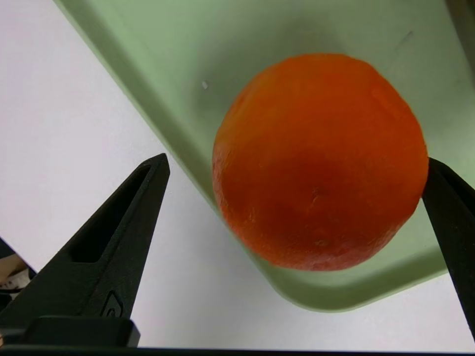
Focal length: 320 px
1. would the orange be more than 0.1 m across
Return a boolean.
False
